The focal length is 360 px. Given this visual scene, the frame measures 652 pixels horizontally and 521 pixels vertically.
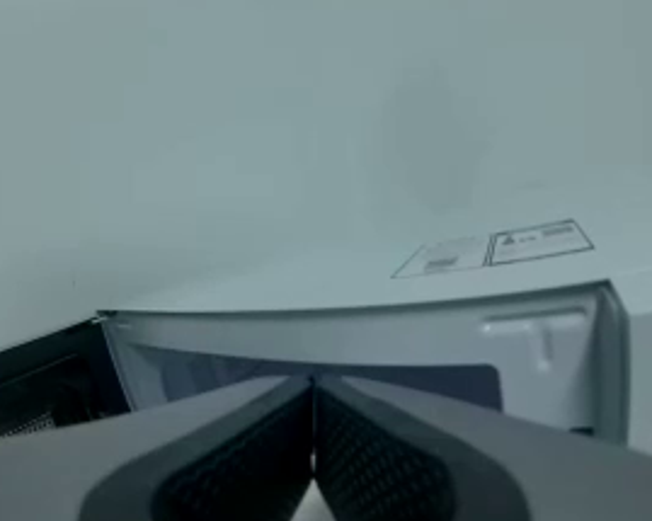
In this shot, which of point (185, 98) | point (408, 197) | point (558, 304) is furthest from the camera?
point (408, 197)

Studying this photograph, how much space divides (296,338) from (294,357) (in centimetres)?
1.2

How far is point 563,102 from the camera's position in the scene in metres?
0.401

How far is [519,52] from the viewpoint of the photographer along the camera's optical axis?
417mm

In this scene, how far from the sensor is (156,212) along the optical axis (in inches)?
19.45

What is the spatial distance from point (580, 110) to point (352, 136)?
1.325ft

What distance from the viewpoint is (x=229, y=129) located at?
22.32 inches

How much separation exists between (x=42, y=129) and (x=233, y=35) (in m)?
0.371

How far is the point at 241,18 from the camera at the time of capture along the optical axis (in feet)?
1.917

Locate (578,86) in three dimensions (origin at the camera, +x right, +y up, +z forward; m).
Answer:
(0.325, 0.210, 0.380)

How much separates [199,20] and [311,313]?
0.612m

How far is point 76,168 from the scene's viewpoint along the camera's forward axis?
16.70 inches

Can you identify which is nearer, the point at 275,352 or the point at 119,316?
the point at 275,352

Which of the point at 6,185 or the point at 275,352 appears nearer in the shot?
the point at 275,352

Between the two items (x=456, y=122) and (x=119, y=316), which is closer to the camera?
(x=119, y=316)

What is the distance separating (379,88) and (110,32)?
0.463 m

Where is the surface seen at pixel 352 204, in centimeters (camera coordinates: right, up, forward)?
(5.4, 11.1, 72.7)

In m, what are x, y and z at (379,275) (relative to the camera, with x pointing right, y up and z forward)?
(0.027, -0.008, 0.184)

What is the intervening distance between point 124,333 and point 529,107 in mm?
538

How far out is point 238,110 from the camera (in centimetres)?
57.8

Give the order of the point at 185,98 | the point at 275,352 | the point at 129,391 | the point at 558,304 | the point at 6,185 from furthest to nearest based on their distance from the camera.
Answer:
the point at 185,98, the point at 6,185, the point at 129,391, the point at 275,352, the point at 558,304

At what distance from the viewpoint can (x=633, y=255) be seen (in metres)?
0.110

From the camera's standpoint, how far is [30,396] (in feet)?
0.717
